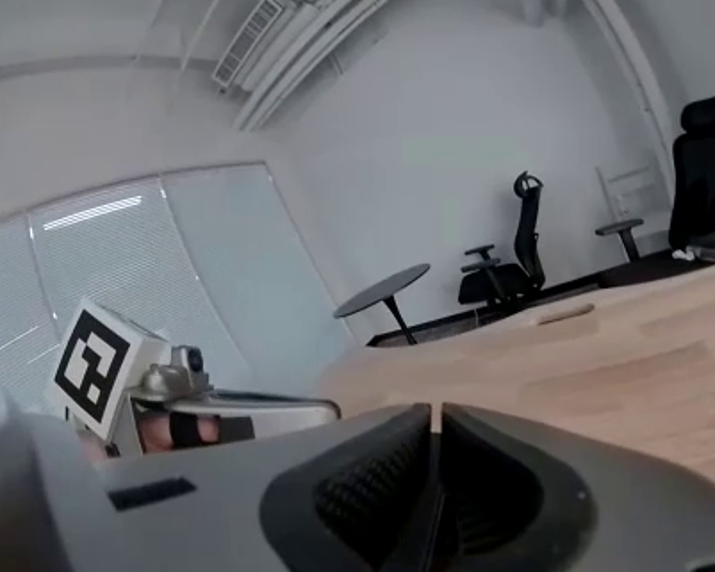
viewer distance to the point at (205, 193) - 232 cm
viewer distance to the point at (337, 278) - 309 cm
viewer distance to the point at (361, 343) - 316 cm
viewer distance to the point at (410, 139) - 207 cm
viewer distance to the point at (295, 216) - 292 cm
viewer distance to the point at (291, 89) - 230 cm
